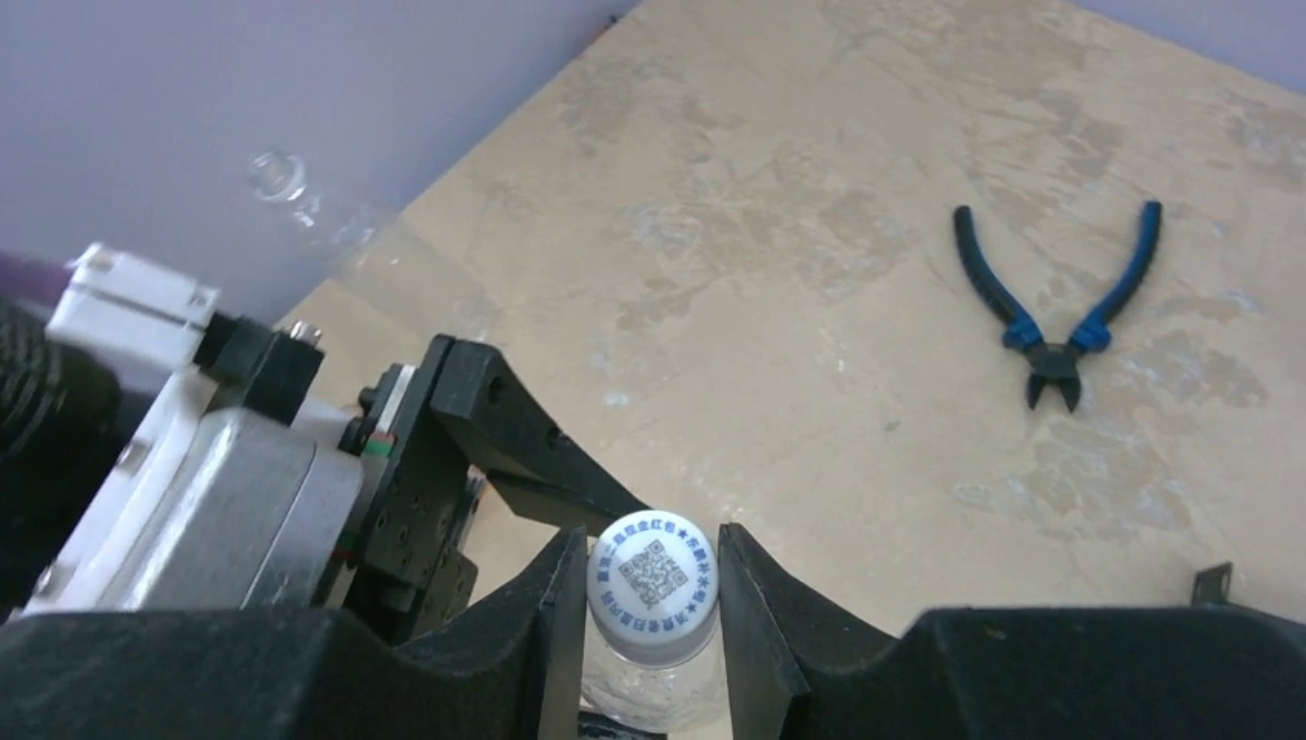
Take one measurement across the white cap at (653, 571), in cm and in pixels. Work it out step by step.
True size ~ 2.9 cm
Edges: (653, 511), (653, 666)
Size in pixels = 666 - 511 = 155 px
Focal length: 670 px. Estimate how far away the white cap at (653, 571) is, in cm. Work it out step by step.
Depth = focal length * true size / size in pixels = 670 * 2.9 / 155 = 12.5 cm
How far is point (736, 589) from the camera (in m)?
0.10
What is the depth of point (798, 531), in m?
0.41
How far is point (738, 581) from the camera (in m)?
0.11
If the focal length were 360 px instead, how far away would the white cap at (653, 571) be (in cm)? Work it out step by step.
Depth = focal length * true size / size in pixels = 360 * 2.9 / 155 = 6.7 cm
